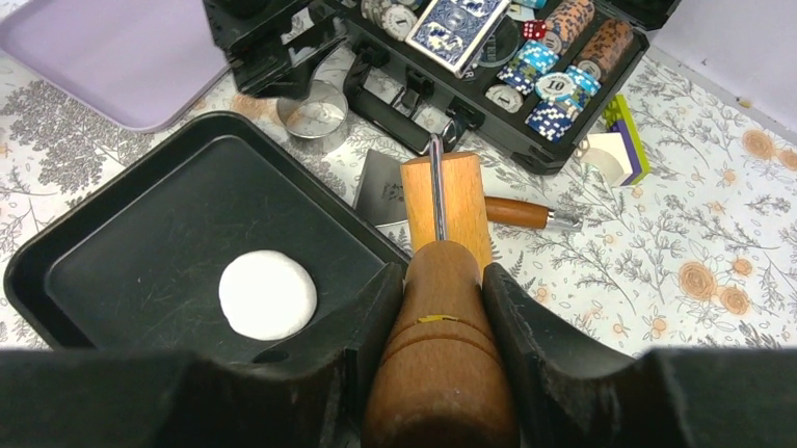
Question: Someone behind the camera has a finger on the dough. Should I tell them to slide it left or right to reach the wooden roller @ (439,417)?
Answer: Right

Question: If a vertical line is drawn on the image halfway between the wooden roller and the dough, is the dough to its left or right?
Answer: Left

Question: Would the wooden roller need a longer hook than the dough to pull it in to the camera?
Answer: No

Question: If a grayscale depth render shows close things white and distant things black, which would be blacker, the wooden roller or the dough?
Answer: The dough

